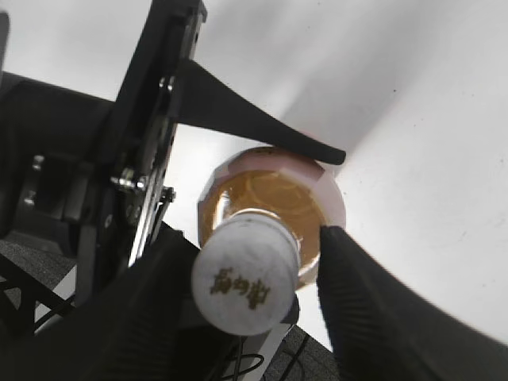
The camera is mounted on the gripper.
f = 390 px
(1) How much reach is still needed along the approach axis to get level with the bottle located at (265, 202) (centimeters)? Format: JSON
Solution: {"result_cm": 2.6}
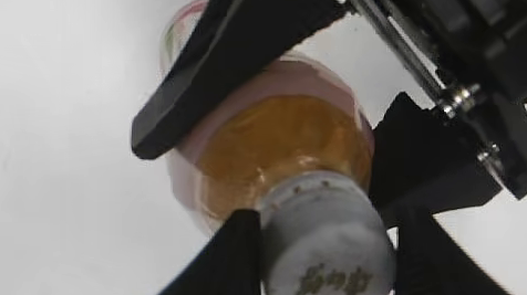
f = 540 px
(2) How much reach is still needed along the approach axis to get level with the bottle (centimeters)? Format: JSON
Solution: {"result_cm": 2.8}
